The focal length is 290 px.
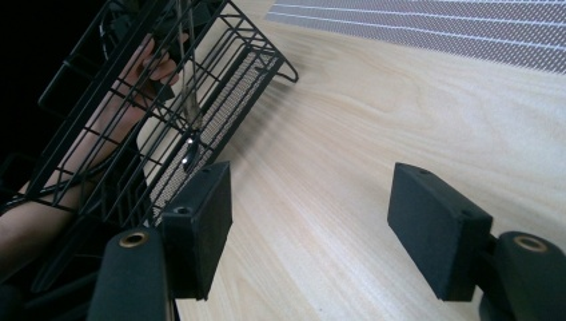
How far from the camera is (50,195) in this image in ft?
1.357

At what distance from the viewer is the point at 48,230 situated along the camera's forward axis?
0.430 meters

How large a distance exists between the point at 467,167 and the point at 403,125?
47 mm

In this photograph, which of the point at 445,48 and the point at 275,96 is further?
the point at 275,96

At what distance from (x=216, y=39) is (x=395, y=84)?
0.376m

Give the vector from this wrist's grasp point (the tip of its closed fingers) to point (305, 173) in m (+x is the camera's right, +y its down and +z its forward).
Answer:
(0.008, 0.003, 0.105)

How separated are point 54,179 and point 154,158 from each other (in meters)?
0.140

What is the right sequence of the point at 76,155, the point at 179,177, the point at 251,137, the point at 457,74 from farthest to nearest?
the point at 76,155, the point at 179,177, the point at 251,137, the point at 457,74

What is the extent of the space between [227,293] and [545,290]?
0.666 ft

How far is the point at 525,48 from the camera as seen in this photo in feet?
0.493

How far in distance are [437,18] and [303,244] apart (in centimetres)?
17.8

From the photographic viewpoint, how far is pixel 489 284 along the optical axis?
0.064 meters

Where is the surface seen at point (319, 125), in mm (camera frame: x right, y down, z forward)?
(29, -28, 230)

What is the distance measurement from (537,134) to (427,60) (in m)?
0.080

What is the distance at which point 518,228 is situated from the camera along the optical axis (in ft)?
0.400

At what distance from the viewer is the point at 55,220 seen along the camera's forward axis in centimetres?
42.7

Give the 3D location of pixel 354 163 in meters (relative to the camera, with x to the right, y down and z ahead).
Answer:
(0.047, 0.002, 0.192)

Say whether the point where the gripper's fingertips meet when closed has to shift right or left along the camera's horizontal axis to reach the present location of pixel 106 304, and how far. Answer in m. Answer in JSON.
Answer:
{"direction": "left", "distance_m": 0.039}

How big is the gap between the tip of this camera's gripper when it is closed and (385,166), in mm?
83

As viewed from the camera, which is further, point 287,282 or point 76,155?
point 76,155

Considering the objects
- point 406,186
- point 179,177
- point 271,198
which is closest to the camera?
point 406,186

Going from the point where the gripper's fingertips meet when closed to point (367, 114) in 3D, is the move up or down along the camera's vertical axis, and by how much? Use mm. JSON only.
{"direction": "up", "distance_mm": 39}

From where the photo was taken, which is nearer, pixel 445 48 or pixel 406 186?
pixel 406 186

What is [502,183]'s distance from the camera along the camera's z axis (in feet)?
0.433

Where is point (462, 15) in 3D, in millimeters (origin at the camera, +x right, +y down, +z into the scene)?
(115, -93, 184)

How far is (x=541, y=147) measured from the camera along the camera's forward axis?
0.421ft

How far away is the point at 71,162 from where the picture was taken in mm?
408
